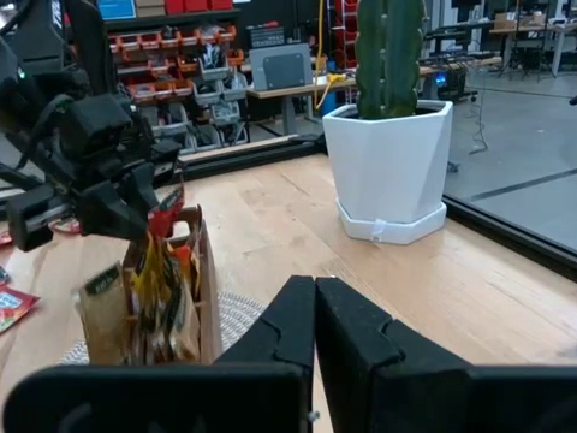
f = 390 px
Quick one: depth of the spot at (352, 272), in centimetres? The spot at (352, 272) is at a depth of 40.7 centimetres.
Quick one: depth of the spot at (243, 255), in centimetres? The spot at (243, 255) is at a depth of 45.6 centimetres.
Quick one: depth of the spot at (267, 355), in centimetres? The spot at (267, 355) is at a depth of 6.1 centimetres.
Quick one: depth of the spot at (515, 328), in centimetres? The spot at (515, 328) is at a depth of 31.5 centimetres.
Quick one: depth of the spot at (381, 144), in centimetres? The spot at (381, 144) is at a depth of 40.1 centimetres.
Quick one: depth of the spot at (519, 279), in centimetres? The spot at (519, 279) is at a depth of 37.3 centimetres.
